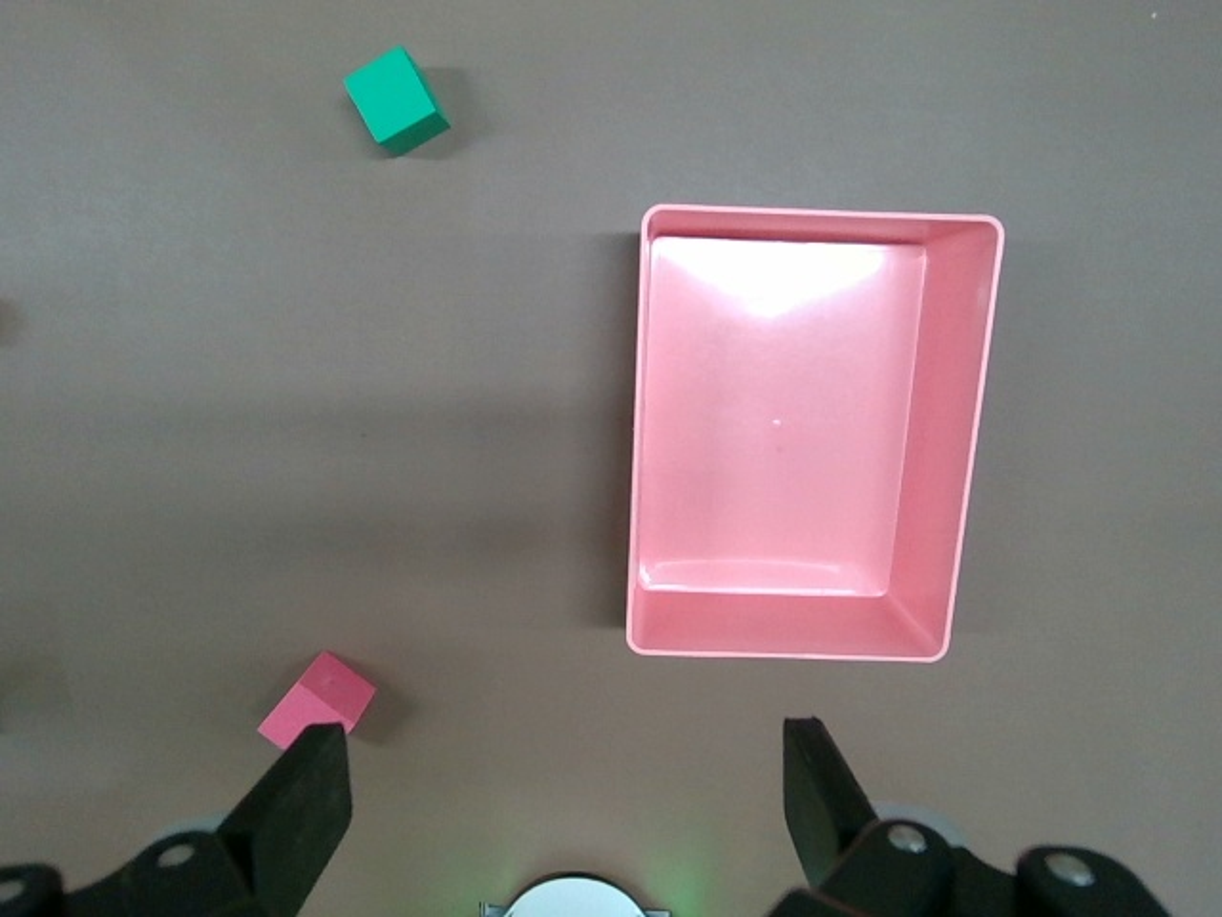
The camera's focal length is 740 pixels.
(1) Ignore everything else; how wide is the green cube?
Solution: around 5.0 centimeters
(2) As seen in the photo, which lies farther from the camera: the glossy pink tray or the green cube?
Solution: the glossy pink tray
